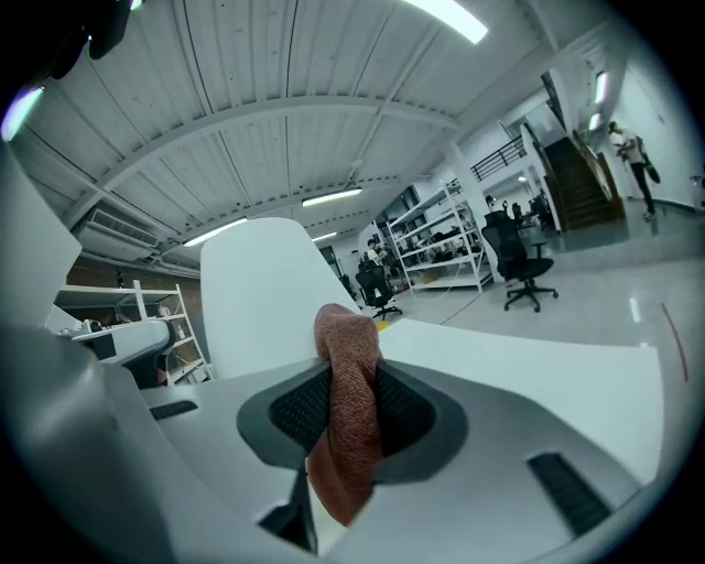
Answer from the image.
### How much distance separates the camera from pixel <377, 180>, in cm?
356.5cm.

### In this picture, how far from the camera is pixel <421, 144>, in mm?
2584mm.

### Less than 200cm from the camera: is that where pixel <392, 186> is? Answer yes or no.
No.

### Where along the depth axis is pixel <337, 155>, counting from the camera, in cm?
236.3cm.

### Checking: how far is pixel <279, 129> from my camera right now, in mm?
1471mm.

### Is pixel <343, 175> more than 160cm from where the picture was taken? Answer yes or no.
Yes.

